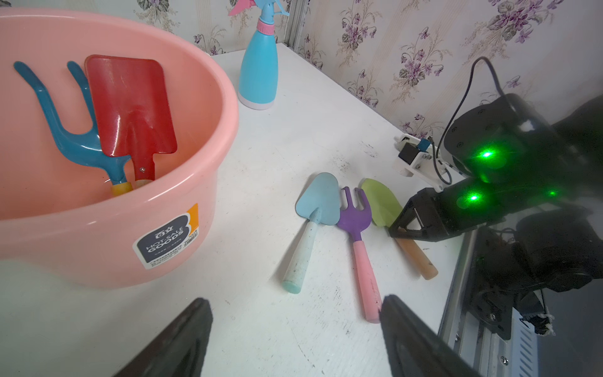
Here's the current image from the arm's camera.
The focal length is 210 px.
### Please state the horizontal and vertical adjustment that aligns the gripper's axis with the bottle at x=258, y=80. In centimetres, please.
7.9 centimetres left, 7.3 centimetres up.

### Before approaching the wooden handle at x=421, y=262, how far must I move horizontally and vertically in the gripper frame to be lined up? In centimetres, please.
20.0 centimetres right, 16.8 centimetres down.

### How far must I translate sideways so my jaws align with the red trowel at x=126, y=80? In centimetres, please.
17.3 centimetres left.

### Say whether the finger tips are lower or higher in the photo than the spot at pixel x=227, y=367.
Higher.

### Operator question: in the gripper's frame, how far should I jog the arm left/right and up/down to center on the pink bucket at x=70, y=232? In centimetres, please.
10.6 centimetres left, 2.6 centimetres up.

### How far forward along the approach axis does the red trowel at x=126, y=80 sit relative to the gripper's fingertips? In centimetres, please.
17.3 centimetres.

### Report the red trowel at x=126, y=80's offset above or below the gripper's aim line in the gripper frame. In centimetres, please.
8.1 centimetres up.

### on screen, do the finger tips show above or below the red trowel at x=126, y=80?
Below.

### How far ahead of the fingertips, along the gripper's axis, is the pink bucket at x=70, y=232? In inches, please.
0.6 inches.

